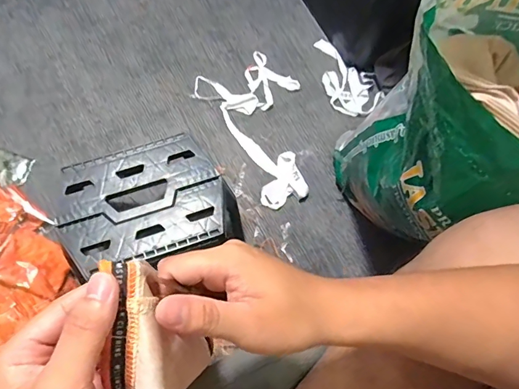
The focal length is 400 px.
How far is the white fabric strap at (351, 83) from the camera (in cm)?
99.3
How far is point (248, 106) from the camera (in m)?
0.94
